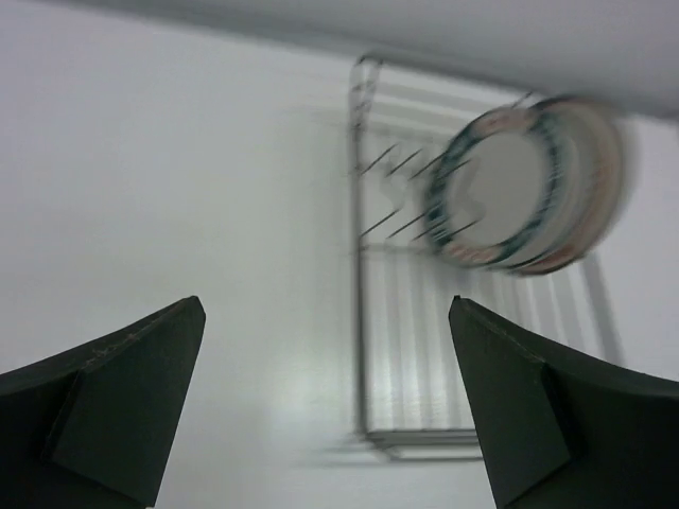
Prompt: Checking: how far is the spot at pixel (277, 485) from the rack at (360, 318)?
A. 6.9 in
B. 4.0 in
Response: A

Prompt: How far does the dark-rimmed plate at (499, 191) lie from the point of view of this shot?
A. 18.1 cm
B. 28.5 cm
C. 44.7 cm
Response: C

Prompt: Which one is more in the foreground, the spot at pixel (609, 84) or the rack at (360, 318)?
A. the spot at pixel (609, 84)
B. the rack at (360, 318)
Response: B

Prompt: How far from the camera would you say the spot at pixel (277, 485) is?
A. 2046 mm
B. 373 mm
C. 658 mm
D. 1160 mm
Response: B

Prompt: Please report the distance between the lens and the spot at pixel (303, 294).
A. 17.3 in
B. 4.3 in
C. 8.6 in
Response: A

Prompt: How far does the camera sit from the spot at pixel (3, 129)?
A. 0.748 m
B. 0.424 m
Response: B

